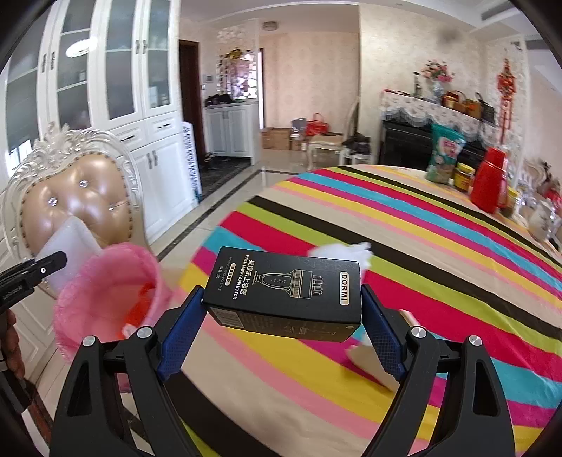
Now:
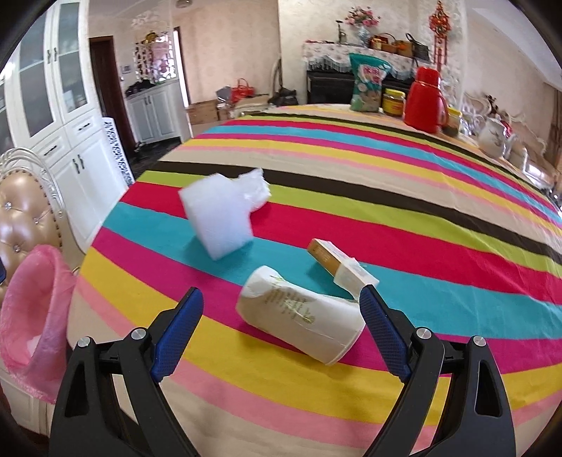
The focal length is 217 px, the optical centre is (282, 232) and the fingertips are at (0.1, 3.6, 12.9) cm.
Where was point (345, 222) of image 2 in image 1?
[417, 296]
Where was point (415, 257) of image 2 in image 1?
[458, 330]
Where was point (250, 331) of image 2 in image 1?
[350, 367]
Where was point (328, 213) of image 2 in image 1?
[406, 287]
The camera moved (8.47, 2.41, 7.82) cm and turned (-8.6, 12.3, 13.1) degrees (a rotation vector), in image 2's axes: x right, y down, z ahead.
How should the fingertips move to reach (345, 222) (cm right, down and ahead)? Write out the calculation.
Same point in image 1: (417, 296)
Lens distortion: too large to triangulate
Depth ≈ 26.0 cm
Right of the camera ≈ 7.8 cm
Down from the camera ≈ -1.2 cm
Offset = (right, down, depth) - fingertips = (7.8, -1.2, 26.0) - (0.1, 3.6, 12.9) = (7.7, -4.8, 13.1) cm
Would the fingertips close on that exact spot? no
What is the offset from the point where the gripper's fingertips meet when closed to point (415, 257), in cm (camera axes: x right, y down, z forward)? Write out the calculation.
Same point in image 1: (458, 330)
Lens distortion: too large to triangulate
Depth ≈ 21.3 cm
Right of the camera ≈ 15.1 cm
Down from the camera ≈ 2.8 cm
Offset = (right, down, depth) - fingertips = (15.1, 2.8, 21.3) - (0.1, 3.6, 12.9) = (15.0, -0.8, 8.4) cm
Would the fingertips close on that exact spot? no
